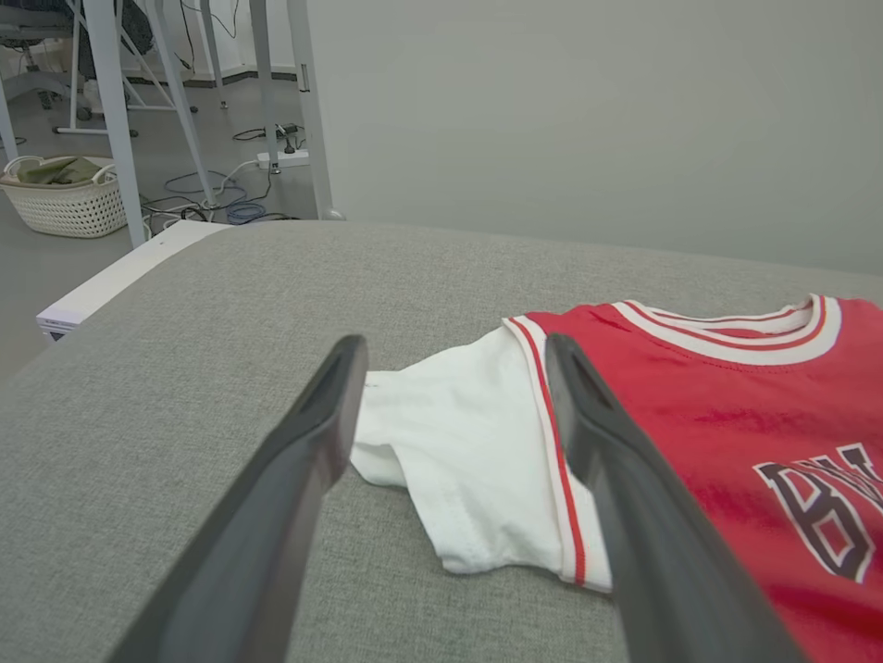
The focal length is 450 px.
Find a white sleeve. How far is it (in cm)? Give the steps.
Pixel: (450, 431)
Endpoints: (368, 481), (542, 448)
Span in the image = sqrt((542 - 368)**2 + (481 - 448)**2) = 177 px
Physical span ~ 8.5 cm
Depth = focal length * physical span / span in the image = 450 * 8.5 / 177 = 21.6 cm
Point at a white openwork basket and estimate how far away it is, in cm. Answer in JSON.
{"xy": [75, 209], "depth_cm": 110.7}
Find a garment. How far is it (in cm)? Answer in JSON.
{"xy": [832, 410], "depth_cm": 22.8}
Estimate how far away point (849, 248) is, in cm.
57.2
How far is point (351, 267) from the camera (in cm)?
37.3
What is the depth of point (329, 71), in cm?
61.8
